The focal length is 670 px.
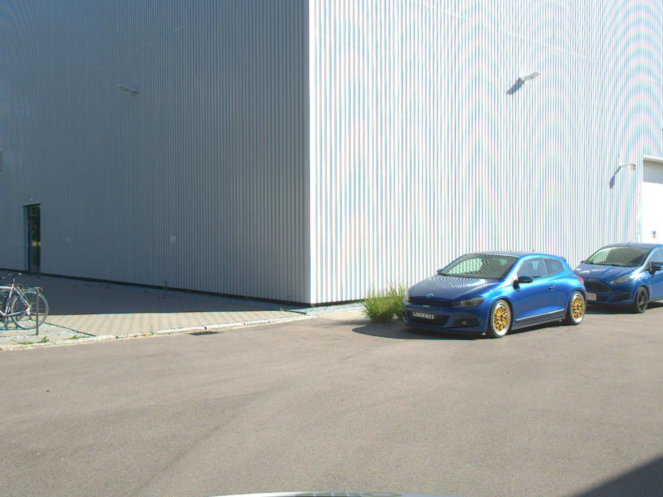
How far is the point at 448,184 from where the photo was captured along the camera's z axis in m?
17.9

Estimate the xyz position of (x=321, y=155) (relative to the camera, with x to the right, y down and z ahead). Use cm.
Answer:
(-22, -199, 1495)

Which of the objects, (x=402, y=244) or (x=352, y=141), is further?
(x=402, y=244)

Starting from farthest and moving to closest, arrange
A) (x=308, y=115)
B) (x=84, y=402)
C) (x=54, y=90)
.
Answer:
(x=54, y=90), (x=308, y=115), (x=84, y=402)

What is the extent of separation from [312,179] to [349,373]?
7.46 meters

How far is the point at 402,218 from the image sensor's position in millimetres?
16666

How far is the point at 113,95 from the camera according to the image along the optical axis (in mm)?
22388

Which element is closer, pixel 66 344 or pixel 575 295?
pixel 66 344

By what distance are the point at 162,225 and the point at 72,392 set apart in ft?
44.2

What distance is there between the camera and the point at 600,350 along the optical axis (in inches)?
402

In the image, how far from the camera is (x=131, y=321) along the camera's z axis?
1327 centimetres

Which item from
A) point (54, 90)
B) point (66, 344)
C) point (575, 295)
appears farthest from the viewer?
point (54, 90)

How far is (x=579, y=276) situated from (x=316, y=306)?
5.42 meters

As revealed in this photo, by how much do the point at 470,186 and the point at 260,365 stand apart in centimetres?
1154

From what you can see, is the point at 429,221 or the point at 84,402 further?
the point at 429,221

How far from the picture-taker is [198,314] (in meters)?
14.4

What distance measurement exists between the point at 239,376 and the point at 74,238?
1975cm

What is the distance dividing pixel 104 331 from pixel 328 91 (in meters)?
7.00

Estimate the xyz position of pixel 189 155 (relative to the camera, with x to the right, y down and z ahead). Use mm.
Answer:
(-3964, -2498, 18647)

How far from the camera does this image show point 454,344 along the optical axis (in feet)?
34.2

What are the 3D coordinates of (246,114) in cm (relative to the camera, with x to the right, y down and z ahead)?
(-209, -316, 1645)

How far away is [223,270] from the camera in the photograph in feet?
57.1

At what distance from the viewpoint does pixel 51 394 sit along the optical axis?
22.2 feet
